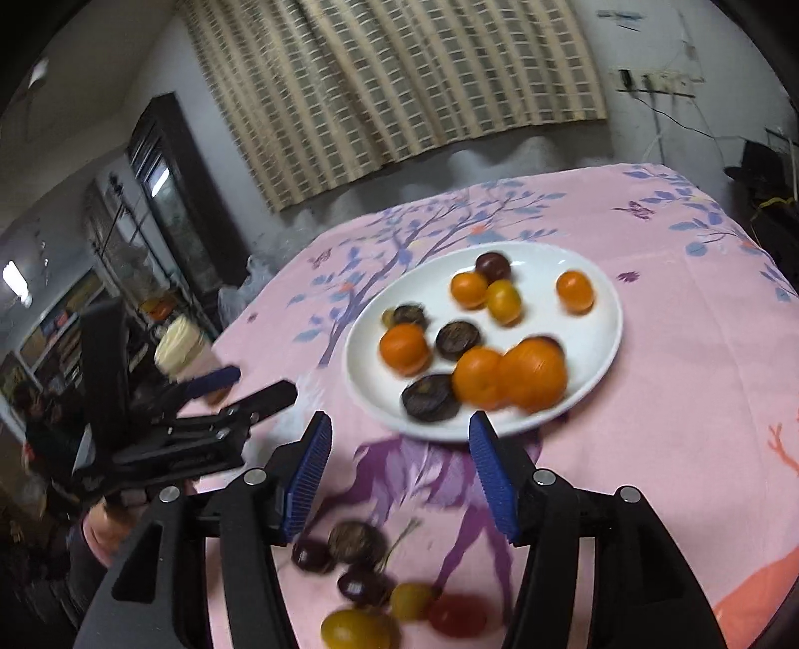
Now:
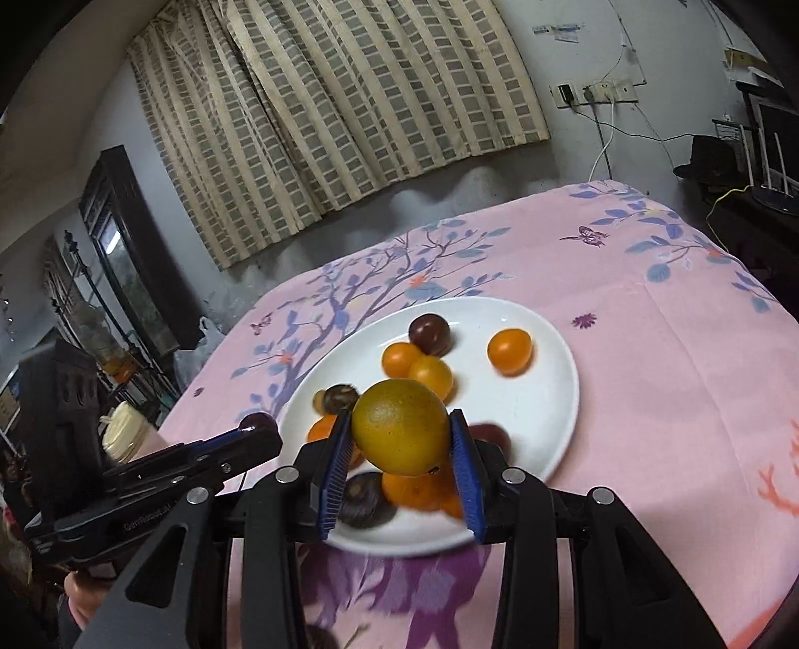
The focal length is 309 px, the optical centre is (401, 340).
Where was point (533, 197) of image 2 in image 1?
[589, 170]
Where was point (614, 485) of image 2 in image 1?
[648, 408]
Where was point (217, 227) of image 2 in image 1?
[272, 171]
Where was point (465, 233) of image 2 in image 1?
[524, 193]
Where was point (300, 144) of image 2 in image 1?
[363, 97]
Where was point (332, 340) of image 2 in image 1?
[395, 272]
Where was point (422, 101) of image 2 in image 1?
[486, 67]
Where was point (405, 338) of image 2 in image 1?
[472, 269]
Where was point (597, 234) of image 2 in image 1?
[645, 210]
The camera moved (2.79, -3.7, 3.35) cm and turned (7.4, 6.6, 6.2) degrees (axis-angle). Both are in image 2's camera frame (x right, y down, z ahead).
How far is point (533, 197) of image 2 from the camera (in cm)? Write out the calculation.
Same point in image 1: (589, 170)
Lens distortion: too large to triangulate
Estimated depth ≈ 52.2 cm
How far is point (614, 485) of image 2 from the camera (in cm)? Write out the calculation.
Same point in image 1: (648, 408)
Lens distortion: too large to triangulate
Estimated depth ≈ 13.7 cm
